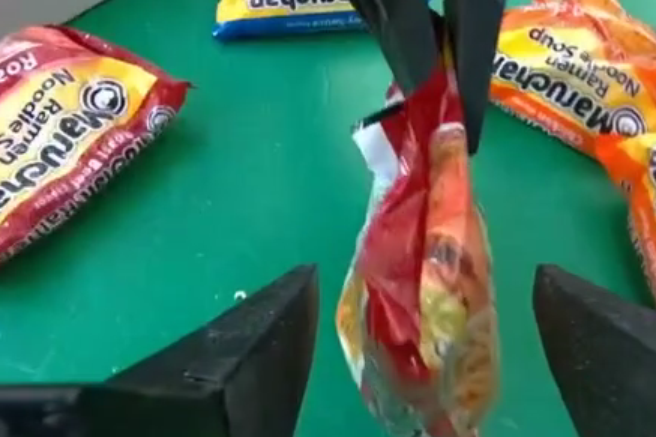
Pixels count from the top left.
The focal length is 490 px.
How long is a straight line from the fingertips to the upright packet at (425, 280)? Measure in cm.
1.5
